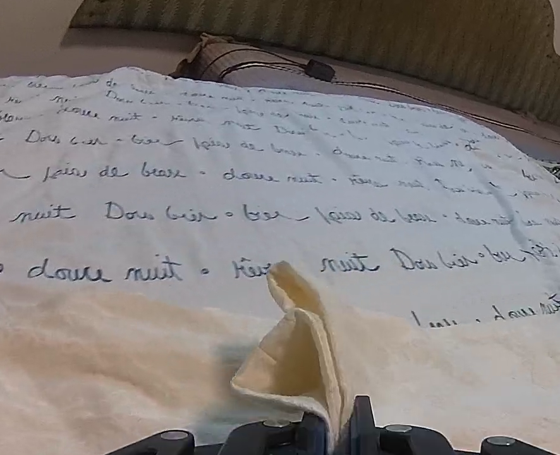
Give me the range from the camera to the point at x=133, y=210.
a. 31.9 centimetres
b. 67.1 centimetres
a. 31.9 centimetres
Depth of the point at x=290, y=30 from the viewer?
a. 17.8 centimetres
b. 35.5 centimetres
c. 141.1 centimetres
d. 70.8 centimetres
c. 141.1 centimetres
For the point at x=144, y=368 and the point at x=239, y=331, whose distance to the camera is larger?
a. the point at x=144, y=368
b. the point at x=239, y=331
b. the point at x=239, y=331
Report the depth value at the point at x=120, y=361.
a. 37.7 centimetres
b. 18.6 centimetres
b. 18.6 centimetres
